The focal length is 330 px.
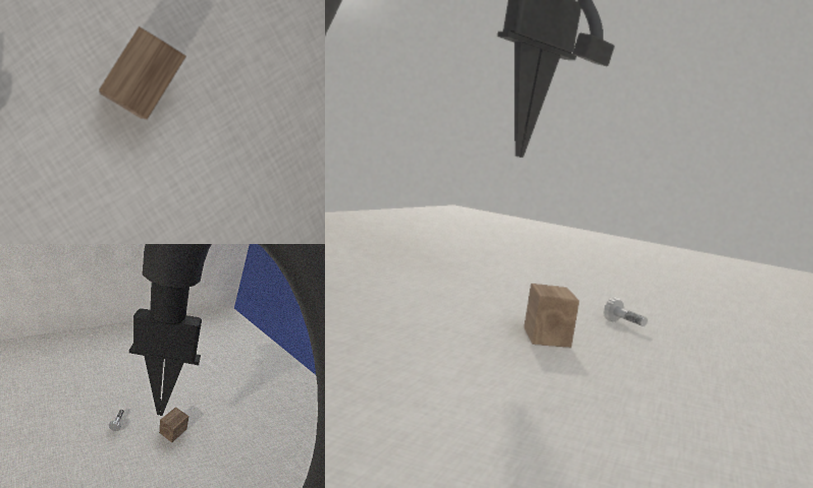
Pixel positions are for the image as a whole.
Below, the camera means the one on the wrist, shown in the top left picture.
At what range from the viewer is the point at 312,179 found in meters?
0.320

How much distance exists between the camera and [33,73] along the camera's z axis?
0.892 feet

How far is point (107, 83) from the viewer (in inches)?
9.19

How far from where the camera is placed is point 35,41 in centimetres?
27.1

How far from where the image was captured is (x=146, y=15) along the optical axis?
0.942 ft

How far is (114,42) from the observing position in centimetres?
28.3

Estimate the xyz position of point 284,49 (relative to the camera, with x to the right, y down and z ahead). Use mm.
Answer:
(121, -73, 310)

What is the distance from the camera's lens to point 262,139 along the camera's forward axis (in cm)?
30.8

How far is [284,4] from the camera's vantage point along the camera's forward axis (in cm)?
31.0

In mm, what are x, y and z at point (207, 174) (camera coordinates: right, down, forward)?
(42, 47, 300)

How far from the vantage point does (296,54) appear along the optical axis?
0.313 m
